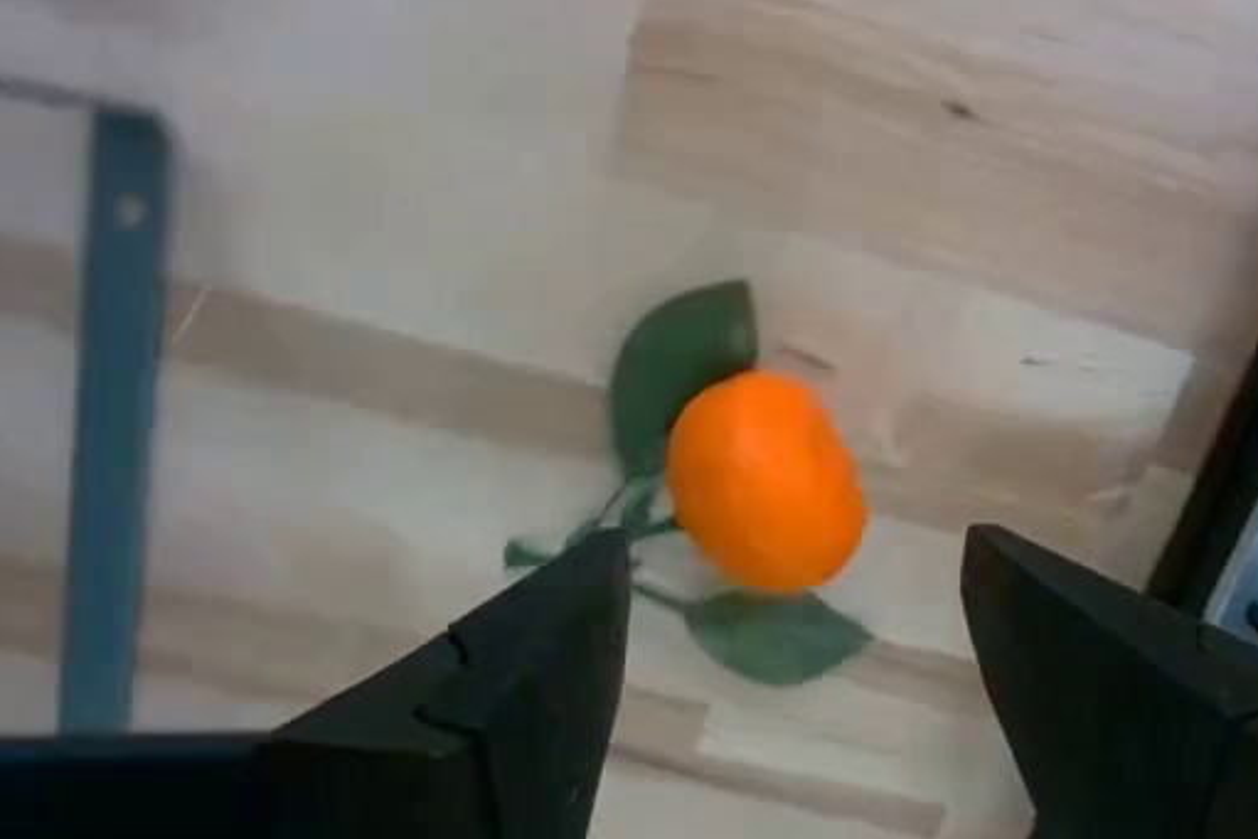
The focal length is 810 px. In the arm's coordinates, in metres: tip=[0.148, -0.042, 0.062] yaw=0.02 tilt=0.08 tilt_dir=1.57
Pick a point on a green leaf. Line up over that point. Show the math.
Green leaf: pixel (690, 348)
Where the gripper would land: (796, 473)
Offset right in the picture ≈ -0.021 m
Offset up in the picture ≈ 0.017 m
Picture right, in the arm's axes = (cos(yaw), sin(yaw)) = (cos(0.02), sin(0.02)) = (1.000, 0.020)
Picture up, in the arm's axes = (-sin(yaw), cos(yaw)) = (-0.020, 1.000)
Move = offset right · picture right + offset up · picture up = -0.021 · (1.000, 0.020) + 0.017 · (-0.020, 1.000) = (-0.021, 0.017) m
Target = tip + move = (0.148, -0.042) + (-0.021, 0.017) = (0.127, -0.025) m
Length of the move = √((-0.021)² + 0.017²) = 0.027 m
Already lined up (within 0.02 m)? 0.027 ≥ 0.02, so no
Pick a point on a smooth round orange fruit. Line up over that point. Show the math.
Smooth round orange fruit: pixel (761, 471)
Where the gripper would land: (796, 473)
Offset right in the picture ≈ -0.006 m
Offset up in the picture ≈ 0.000 m
Picture right, in the arm's axes = (cos(yaw), sin(yaw)) = (cos(0.02), sin(0.02)) = (1.000, 0.020)
Picture up, in the arm's axes = (-sin(yaw), cos(yaw)) = (-0.020, 1.000)
Move = offset right · picture right + offset up · picture up = -0.006 · (1.000, 0.020) + 0.000 · (-0.020, 1.000) = (-0.006, 0.000) m
Target = tip + move = (0.148, -0.042) + (-0.006, 0.000) = (0.142, -0.042) m
Length of the move = √((-0.006)² + 0.000²) = 0.006 m
Already lined up (within 0.02 m)? 0.006 < 0.02, so yes
